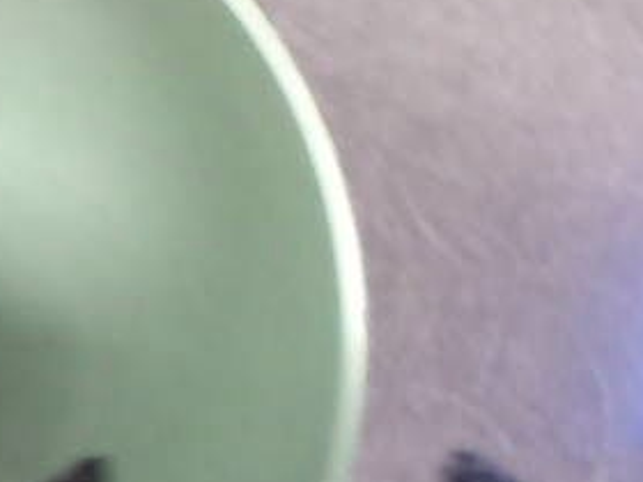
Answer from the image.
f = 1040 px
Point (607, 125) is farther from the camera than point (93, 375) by 0.054 m.
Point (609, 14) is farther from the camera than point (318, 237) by 0.092 m.
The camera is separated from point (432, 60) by 0.266 m.
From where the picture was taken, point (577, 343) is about 0.260 m away.
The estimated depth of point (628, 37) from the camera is 0.275 m.
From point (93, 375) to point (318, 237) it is 0.065 m.
